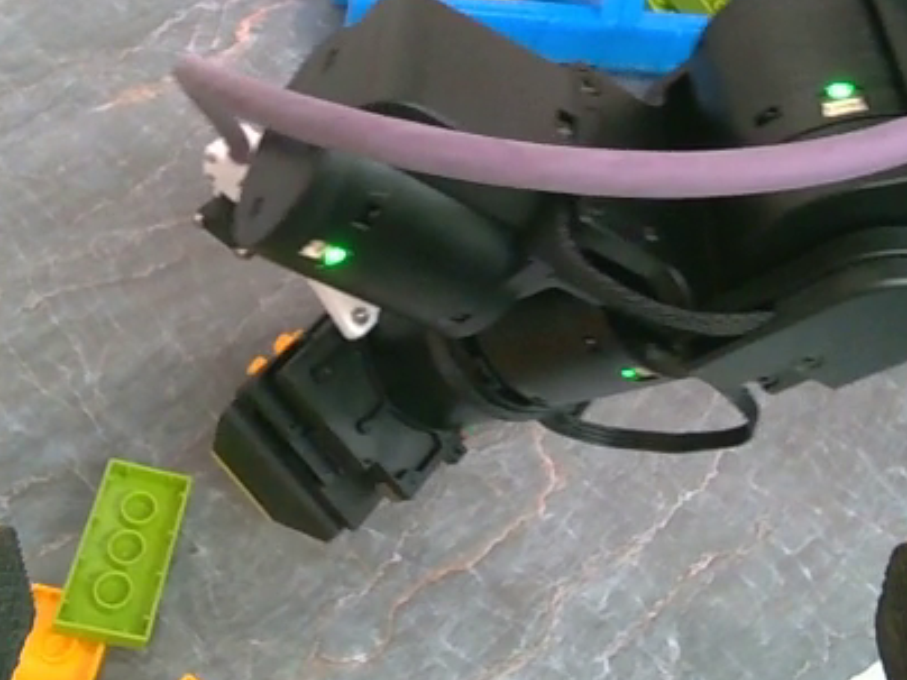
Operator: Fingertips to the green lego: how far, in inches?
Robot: 10.4
